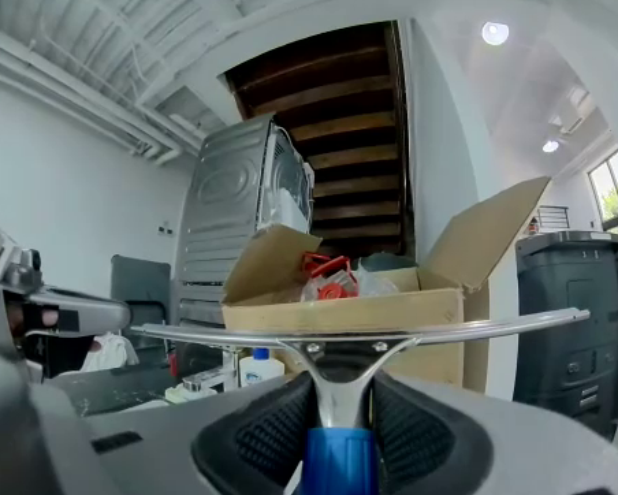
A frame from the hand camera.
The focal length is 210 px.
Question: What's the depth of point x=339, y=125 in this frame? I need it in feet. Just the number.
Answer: 5.1

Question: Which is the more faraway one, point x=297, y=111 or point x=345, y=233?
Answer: point x=345, y=233

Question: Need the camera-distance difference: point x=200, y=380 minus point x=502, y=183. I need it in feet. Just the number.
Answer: -0.5

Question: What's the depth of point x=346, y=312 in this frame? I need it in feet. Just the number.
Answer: 1.1

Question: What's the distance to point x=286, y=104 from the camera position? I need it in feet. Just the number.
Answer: 5.0

